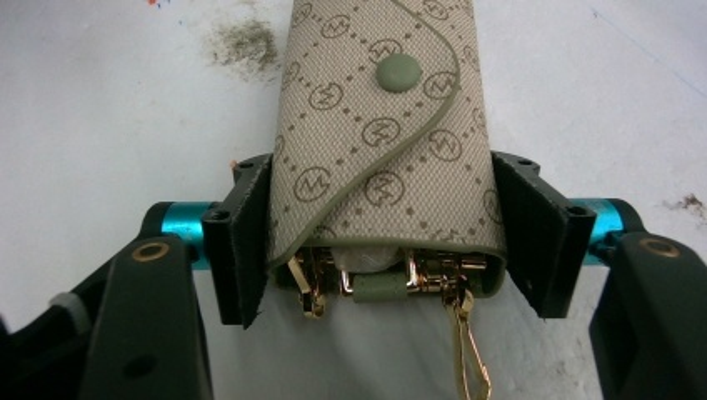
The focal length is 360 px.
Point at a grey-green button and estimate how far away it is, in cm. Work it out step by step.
Pixel: (399, 72)
Endpoints: (376, 80), (419, 66)
Size in pixels = sqrt((419 - 376)^2 + (80 - 66)^2) = 45 px
Real size: about 1.0 cm
Depth = focal length * real size / size in pixels = 360 * 1.0 / 45 = 8.0 cm
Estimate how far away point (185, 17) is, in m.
0.146
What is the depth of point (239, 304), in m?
0.070
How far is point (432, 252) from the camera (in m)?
0.080
